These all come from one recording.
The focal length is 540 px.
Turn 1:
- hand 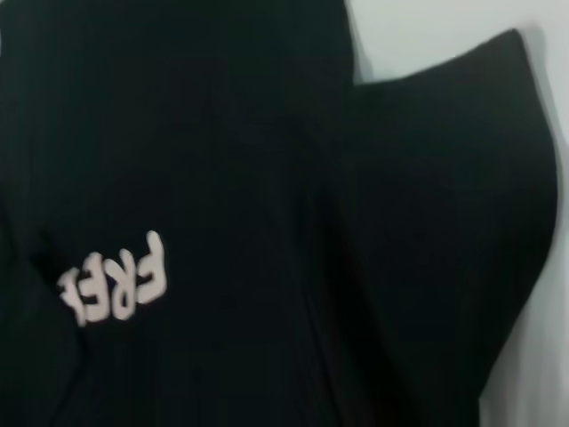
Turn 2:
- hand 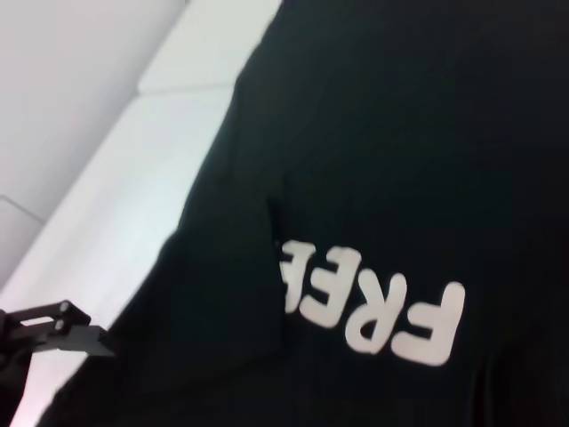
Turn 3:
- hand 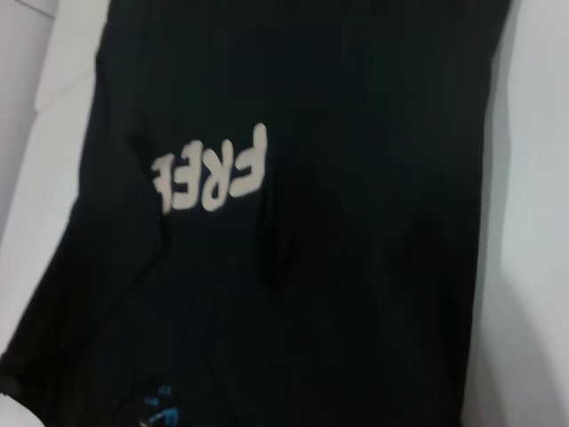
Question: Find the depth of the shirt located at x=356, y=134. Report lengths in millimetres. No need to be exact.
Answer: About 300 mm

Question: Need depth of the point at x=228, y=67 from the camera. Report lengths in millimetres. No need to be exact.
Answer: About 426 mm

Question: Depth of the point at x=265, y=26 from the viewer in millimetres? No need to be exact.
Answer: About 400 mm

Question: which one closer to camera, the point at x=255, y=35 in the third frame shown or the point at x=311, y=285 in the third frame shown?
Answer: The point at x=311, y=285 in the third frame shown

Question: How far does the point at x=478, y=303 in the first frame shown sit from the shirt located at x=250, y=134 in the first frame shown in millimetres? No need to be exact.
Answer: About 175 mm

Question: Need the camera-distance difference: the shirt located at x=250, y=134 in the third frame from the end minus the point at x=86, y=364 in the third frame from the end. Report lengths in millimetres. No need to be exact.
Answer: About -92 mm

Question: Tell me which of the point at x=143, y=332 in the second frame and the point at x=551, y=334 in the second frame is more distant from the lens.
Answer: The point at x=143, y=332 in the second frame

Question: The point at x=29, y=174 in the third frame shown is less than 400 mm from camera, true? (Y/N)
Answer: N

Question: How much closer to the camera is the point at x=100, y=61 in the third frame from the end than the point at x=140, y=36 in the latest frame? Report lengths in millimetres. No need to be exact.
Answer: 76 mm

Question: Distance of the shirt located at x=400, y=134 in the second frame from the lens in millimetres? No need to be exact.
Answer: About 406 mm

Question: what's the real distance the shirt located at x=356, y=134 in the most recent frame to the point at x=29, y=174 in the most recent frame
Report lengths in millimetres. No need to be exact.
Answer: About 616 mm

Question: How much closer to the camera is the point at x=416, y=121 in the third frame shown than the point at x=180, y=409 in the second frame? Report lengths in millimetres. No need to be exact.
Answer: 115 mm

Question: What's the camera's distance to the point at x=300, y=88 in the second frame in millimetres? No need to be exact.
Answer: About 521 mm

